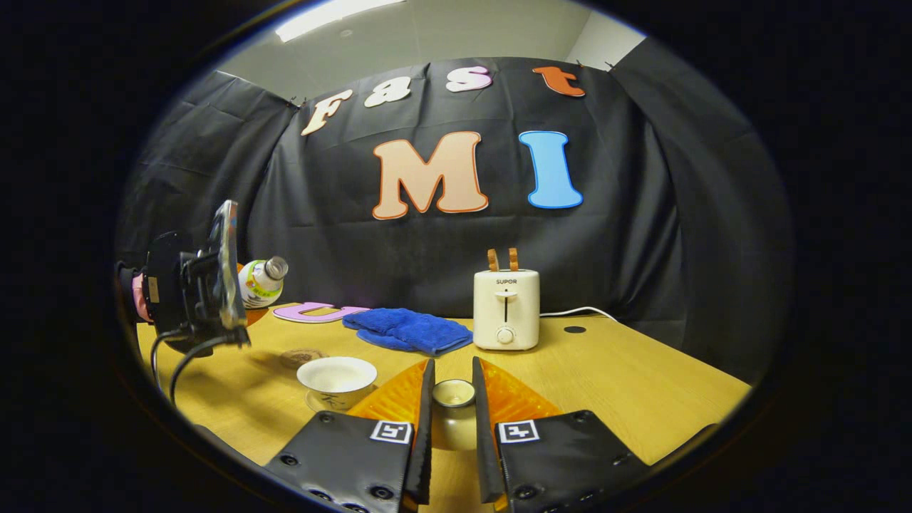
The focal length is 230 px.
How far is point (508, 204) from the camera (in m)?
0.66
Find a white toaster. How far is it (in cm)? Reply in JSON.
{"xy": [504, 308], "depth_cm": 40.7}
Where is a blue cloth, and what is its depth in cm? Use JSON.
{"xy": [397, 328], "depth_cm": 49.5}
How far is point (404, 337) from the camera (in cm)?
44.9
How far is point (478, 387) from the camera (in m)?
0.10
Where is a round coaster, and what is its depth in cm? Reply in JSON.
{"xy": [296, 357], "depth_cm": 31.5}
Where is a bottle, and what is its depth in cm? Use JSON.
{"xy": [261, 275], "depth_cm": 24.6}
